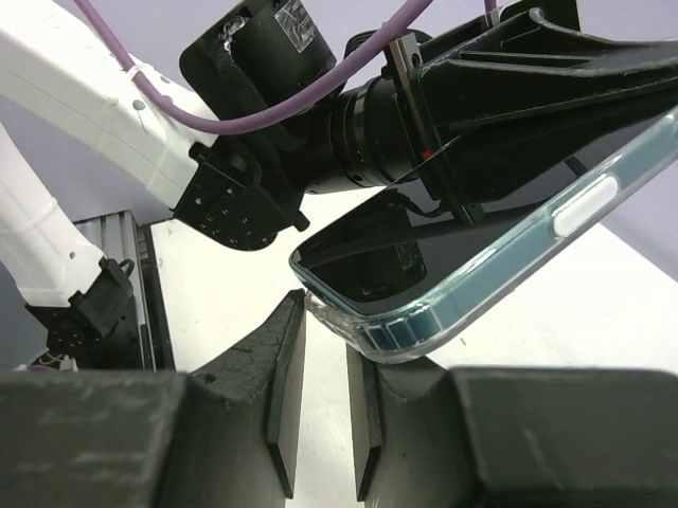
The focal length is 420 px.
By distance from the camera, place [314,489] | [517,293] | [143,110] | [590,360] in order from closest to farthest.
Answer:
[143,110] < [314,489] < [590,360] < [517,293]

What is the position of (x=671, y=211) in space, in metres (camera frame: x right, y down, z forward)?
(0.489, -0.061, 0.603)

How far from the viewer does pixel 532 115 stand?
13.1 centimetres

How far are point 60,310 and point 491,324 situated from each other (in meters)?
0.495

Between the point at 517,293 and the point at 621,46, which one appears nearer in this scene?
the point at 621,46

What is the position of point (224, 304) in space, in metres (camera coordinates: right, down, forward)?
(-0.156, 0.072, 0.576)

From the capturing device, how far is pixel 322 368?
1.659ft

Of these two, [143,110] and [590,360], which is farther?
[590,360]

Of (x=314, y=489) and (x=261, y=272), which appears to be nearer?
(x=314, y=489)

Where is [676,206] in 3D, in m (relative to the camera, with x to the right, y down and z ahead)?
(0.489, -0.066, 0.594)

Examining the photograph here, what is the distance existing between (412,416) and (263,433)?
3.4 centimetres

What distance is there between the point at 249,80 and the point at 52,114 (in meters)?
0.127

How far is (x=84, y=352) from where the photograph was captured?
441 mm

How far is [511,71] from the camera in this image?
12.5 cm

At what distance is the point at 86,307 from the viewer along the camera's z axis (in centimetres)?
40.0

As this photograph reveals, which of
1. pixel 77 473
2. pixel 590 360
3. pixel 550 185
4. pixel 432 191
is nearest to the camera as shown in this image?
pixel 77 473

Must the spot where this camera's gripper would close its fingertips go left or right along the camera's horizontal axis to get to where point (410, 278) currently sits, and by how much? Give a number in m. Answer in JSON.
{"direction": "right", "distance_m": 0.018}

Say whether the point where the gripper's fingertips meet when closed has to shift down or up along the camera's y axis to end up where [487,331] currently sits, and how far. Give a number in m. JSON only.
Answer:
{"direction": "down", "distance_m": 0.085}

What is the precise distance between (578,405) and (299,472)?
1.465 ft

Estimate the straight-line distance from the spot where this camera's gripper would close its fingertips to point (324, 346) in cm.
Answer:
39.2

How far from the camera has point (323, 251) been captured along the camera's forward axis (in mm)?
119

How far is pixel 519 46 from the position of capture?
171 mm

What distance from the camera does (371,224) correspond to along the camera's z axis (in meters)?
0.120

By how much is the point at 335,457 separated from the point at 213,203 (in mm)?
312

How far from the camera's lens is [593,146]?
0.098 m

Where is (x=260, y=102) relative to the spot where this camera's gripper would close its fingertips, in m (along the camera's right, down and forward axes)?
(-0.036, -0.095, 0.060)

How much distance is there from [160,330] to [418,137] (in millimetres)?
490
